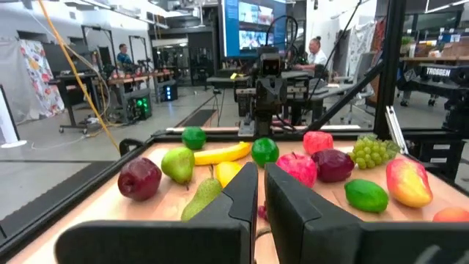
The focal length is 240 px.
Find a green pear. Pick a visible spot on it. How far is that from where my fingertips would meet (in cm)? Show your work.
Where the fingertips would meet: at (258, 175), depth ≈ 11.0 cm
Green pear: at (178, 162), depth ≈ 50.6 cm
Ahead = object depth - fingertip depth = 50.6 - 11.0 = 39.6 cm
Right of the fingertips ≈ -13.4 cm
Down from the fingertips ≈ 4.1 cm
Total distance = √(ahead² + right² + down²) = √(39.6² + (-13.4)² + 4.1²) = 42.0 cm
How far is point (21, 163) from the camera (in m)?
2.83
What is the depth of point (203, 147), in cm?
73.5
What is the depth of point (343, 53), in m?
5.37
